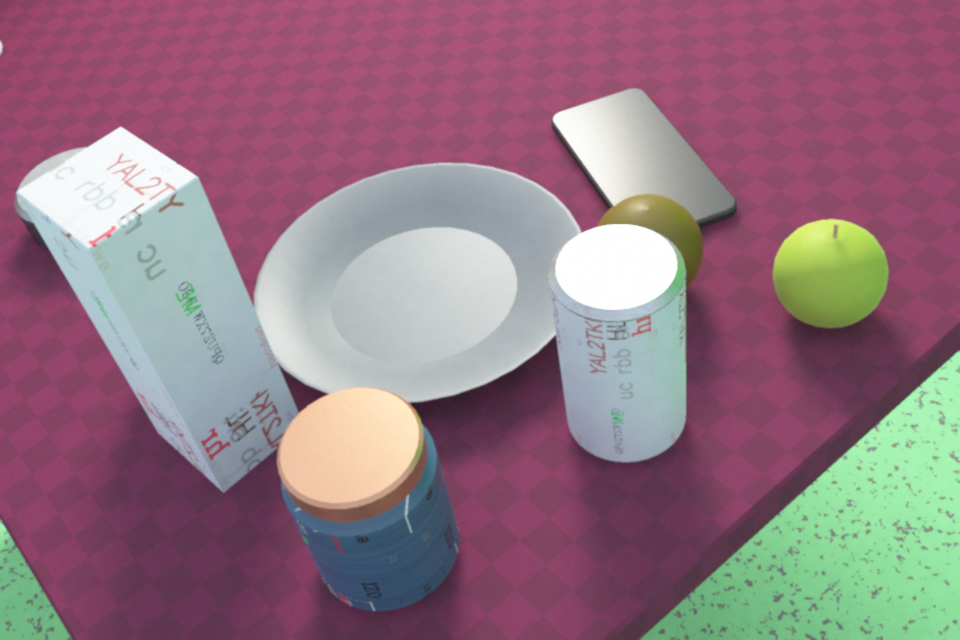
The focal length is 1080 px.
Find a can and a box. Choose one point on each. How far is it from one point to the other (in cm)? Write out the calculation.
Can: pixel (621, 340), depth ≈ 51.2 cm
Box: pixel (166, 301), depth ≈ 52.0 cm
Gap in the image plane ≈ 21.9 cm
Depth gap = 52.0 - 51.2 = 0.8 cm
Total distance = √(gap in the image plane² + depth gap²) = √(21.9² + 0.8²) = 21.9 cm
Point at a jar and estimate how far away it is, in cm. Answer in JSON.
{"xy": [369, 498], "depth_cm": 48.0}
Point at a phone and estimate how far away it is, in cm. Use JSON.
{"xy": [640, 156], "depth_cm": 75.2}
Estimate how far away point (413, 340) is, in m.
0.669
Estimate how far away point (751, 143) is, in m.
0.757
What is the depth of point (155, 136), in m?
0.866
